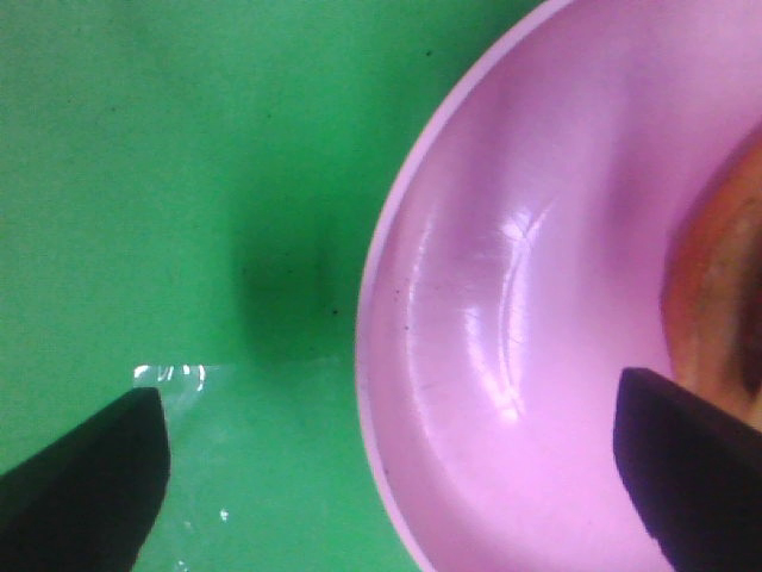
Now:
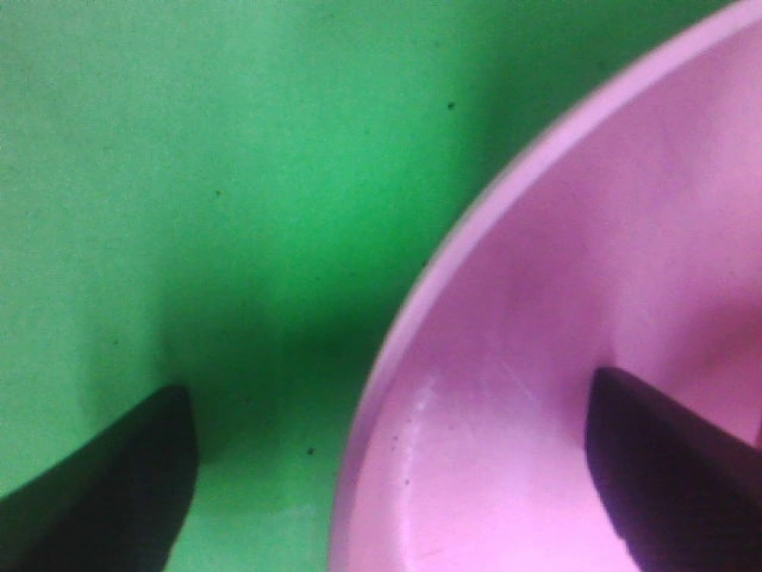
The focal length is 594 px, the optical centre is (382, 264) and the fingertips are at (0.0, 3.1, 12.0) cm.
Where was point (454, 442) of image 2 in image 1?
[439, 299]
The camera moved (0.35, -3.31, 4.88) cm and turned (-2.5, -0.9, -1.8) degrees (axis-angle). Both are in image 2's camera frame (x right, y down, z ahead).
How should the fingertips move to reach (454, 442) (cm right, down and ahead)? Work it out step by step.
Same point in image 1: (439, 299)
Lens distortion: small
Corrected for the turn = (439, 299) rotated by (2.5, 0.9, 1.8) degrees = (448, 275)
Shift in y = 275 - 442 = -167 px
Pixels from centre = 275 - 264 = 11 px
Depth = (focal length × move down - pixels from centre × move ahead) / shift = (594 × (-3.31) - 11 × 4.88) / (-167) = (-1966.14 - 53.68) / (-167) = -2019.82 / (-167) = 12.1 cm
Right of the camera = (x - centre x) × depth / focal length = (454 - 382) × 12.1 / 594 = 1.5 cm
Down from the camera = (y - centre y) × depth / focal length = (442 - 264) × 12.1 / 594 = 3.6 cm
From the fingertips = (right, down, depth) - fingertips = (1.5, 3.6, 12.1) - (0.0, 3.1, 12.0) = (1.5, 0.5, 0.1) cm
Would closing now pinch that exact spot? yes
